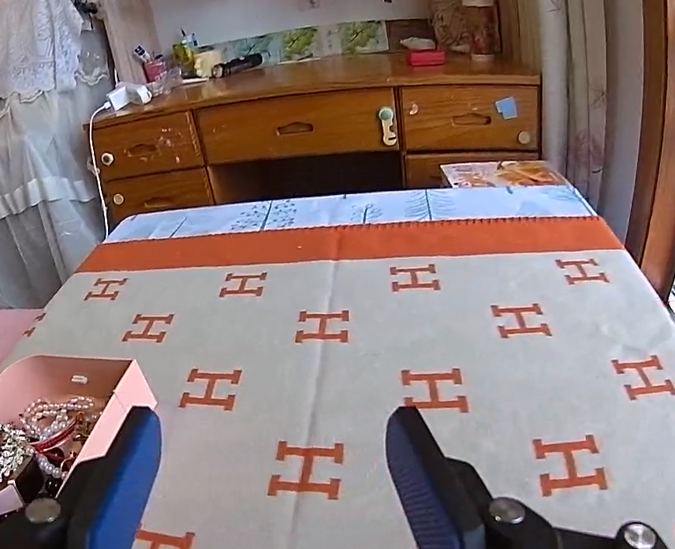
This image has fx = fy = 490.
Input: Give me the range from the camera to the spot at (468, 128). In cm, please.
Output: 105.3
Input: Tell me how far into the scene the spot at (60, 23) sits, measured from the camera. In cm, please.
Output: 111.2
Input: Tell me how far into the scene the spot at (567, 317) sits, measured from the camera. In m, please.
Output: 0.390
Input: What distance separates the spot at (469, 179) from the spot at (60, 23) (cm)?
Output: 121.5
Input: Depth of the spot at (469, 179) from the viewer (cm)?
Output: 90.0
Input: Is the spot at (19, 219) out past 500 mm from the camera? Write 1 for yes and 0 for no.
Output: 1
